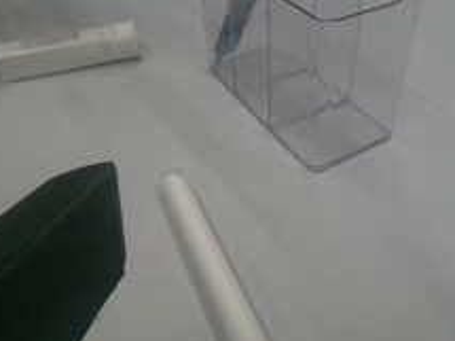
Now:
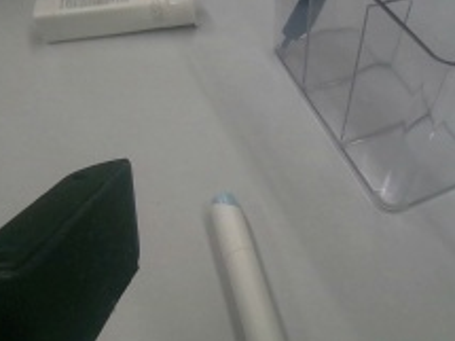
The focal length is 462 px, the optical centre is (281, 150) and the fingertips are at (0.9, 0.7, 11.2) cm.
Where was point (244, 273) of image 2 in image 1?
[193, 224]
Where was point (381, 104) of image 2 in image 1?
[303, 97]
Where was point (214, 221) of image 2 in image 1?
[166, 191]
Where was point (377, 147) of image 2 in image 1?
[300, 126]
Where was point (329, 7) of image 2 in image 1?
[249, 31]
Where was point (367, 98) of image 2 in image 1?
[290, 94]
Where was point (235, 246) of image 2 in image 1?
[184, 205]
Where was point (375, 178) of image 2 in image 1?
[301, 149]
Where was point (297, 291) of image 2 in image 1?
[242, 238]
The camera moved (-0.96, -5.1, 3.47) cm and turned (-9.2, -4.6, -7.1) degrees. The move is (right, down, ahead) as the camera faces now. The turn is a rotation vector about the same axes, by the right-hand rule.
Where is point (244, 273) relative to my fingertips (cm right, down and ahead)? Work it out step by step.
Match in image 1: (193, 224)
Lens distortion: small
With the camera's turn undone = (193, 224) rotated by (9.2, 4.6, 7.1) degrees = (228, 140)
Shift in y = 140 - 273 = -133 px
Pixels from centre = 140 - 150 = -10 px
Depth = (focal length * move down - pixels from centre * move ahead) / shift = (462 * (-5.1) - (-10) * 3.47) / (-133) = (-2356.2 - (-34.7)) / (-133) = -2321.5 / (-133) = 17.5 cm
Right of the camera = (x - centre x) * depth / focal length = (244 - 281) * 17.5 / 462 = -1.4 cm
Down from the camera = (y - centre y) * depth / focal length = (273 - 150) * 17.5 / 462 = 4.7 cm
From the fingertips = (right, down, depth) - fingertips = (-1.4, 4.7, 17.5) - (0.9, 0.7, 11.2) = (-2.3, 4.0, 6.3) cm
Would closing now pinch that exact spot? no
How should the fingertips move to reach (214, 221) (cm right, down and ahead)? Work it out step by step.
Match in image 1: (166, 191)
Lens distortion: small
With the camera's turn undone = (166, 191) rotated by (9.2, 4.6, 7.1) degrees = (205, 105)
Shift in y = 105 - 221 = -116 px
Pixels from centre = 105 - 150 = -45 px
Depth = (focal length * move down - pixels from centre * move ahead) / shift = (462 * (-5.1) - (-45) * 3.47) / (-116) = (-2356.2 - (-156.15)) / (-116) = -2200.05 / (-116) = 19.0 cm
Right of the camera = (x - centre x) * depth / focal length = (214 - 281) * 19.0 / 462 = -2.8 cm
Down from the camera = (y - centre y) * depth / focal length = (221 - 150) * 19.0 / 462 = 2.9 cm
From the fingertips = (right, down, depth) - fingertips = (-2.8, 2.9, 19.0) - (0.9, 0.7, 11.2) = (-3.7, 2.2, 7.8) cm
Would closing now pinch that exact spot? no
